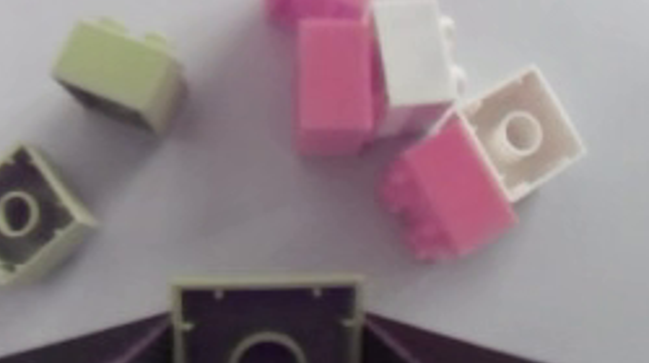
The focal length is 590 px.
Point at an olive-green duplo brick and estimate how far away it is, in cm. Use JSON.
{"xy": [120, 79], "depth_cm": 15.7}
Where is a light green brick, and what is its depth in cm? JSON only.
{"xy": [27, 224], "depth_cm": 16.3}
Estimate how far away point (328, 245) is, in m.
0.18
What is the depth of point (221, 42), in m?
0.19
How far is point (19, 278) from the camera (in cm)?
16.1
